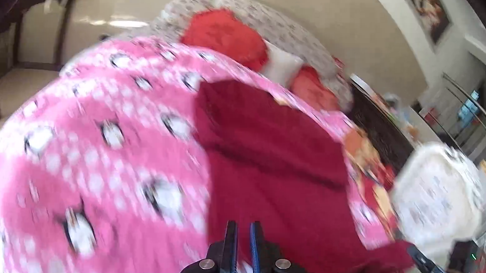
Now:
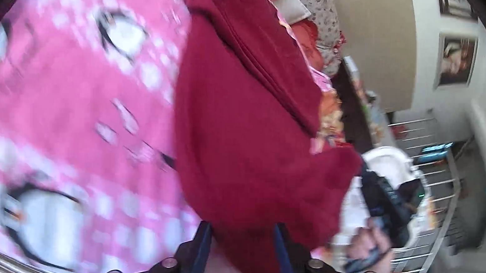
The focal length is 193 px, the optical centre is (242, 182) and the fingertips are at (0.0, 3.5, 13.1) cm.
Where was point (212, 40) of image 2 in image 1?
[229, 167]
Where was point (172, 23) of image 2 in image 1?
[194, 169]
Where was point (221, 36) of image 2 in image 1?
[234, 158]
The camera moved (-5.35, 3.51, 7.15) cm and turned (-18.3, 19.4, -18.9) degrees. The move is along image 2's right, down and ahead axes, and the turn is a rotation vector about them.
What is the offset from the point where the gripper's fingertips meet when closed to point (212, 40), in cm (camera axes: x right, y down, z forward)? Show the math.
Same point in image 1: (229, 167)
Lens distortion: too large to triangulate
Depth ≈ 18.1 cm
Right of the camera ≈ -3.6 cm
Down from the camera ≈ -16.7 cm
From the fingertips = (right, down, depth) - fingertips = (-3.6, -16.7, 18.1) - (0.0, 3.5, 13.1) = (-3.6, -20.2, 5.0) cm
Would the fingertips close on that exact spot? no
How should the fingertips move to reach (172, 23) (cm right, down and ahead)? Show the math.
Same point in image 1: (194, 169)
Lens distortion: too large to triangulate
Depth ≈ 14.1 cm
Right of the camera ≈ -7.3 cm
Down from the camera ≈ -16.7 cm
From the fingertips = (right, down, depth) - fingertips = (-7.3, -16.7, 14.1) - (0.0, 3.5, 13.1) = (-7.3, -20.2, 1.0) cm
Would the fingertips close on that exact spot? no
